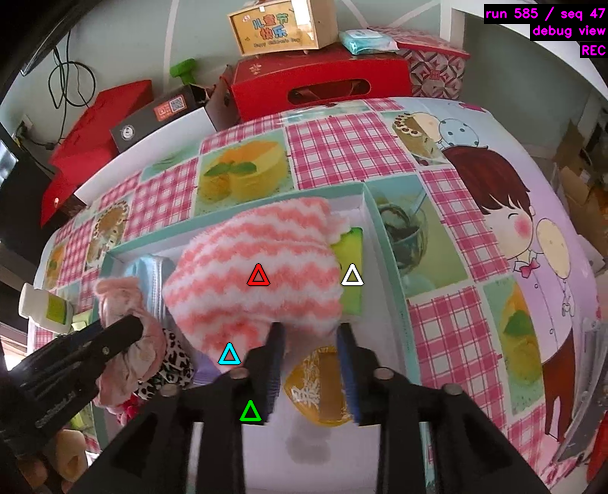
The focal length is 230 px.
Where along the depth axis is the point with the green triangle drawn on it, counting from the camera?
about 6.1cm
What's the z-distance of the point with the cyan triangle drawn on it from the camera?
about 12.0cm
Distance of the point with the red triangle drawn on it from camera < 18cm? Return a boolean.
true
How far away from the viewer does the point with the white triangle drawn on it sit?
about 14.7cm
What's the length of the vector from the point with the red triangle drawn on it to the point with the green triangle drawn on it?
about 6.6cm
